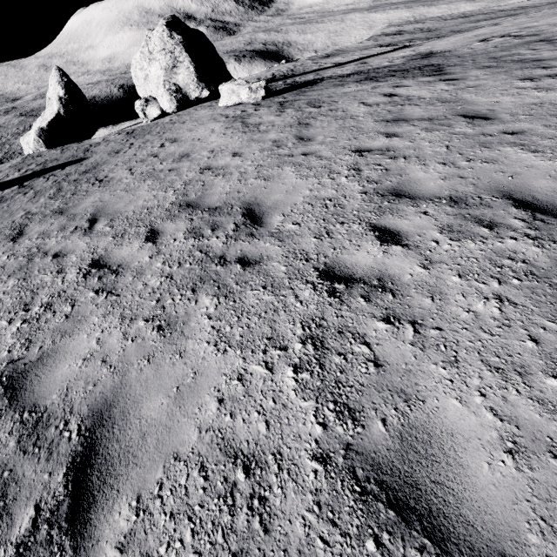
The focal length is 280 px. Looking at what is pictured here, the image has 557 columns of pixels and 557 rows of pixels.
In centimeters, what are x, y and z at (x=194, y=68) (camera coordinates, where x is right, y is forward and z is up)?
(-627, 2078, 1568)

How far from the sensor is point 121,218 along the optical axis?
6250 mm

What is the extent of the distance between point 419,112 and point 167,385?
8741 millimetres

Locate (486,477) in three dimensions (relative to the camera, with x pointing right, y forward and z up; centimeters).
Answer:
(138, 184, -132)

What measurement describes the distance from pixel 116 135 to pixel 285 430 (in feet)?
63.4

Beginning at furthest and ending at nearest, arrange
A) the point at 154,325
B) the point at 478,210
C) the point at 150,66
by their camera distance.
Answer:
the point at 150,66 → the point at 478,210 → the point at 154,325

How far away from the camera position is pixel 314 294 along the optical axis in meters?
3.33

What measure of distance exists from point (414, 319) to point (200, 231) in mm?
3766

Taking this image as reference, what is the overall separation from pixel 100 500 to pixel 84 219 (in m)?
6.33

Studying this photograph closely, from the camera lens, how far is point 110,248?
5.23 metres

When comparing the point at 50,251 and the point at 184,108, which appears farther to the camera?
the point at 184,108

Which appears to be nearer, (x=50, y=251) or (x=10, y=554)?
(x=10, y=554)

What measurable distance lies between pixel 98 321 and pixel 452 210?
203 inches

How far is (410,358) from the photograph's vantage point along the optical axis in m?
2.53

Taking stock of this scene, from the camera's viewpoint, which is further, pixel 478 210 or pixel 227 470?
pixel 478 210

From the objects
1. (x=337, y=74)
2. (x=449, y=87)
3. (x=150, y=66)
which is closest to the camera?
(x=449, y=87)

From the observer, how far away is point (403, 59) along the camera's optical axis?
15953 millimetres

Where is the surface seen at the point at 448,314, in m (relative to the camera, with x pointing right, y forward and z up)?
(1.70, 2.78, -0.36)

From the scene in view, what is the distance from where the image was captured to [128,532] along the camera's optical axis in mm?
2010

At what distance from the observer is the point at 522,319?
8.49ft

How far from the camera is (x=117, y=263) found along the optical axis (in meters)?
4.76

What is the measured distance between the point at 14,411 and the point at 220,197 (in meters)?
4.62

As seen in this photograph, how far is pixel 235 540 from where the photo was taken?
6.11 feet
